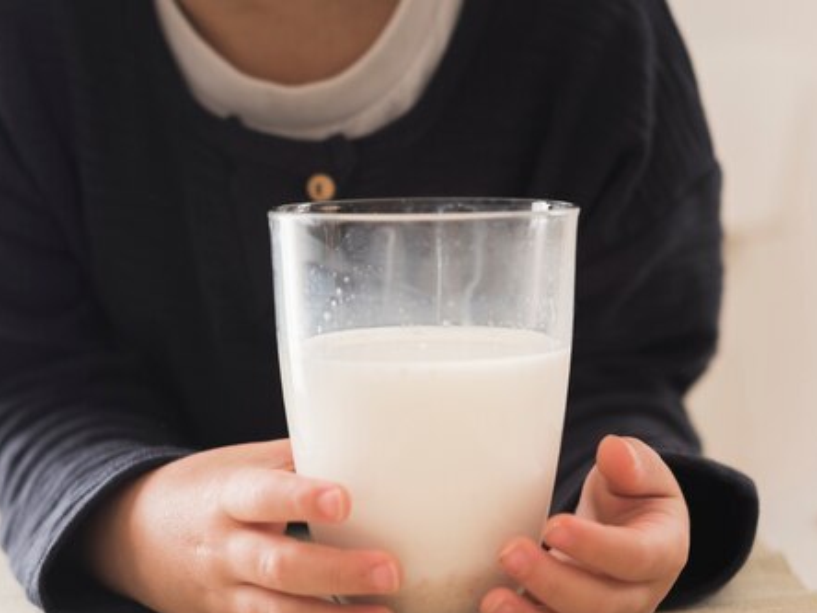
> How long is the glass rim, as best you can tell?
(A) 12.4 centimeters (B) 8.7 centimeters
B
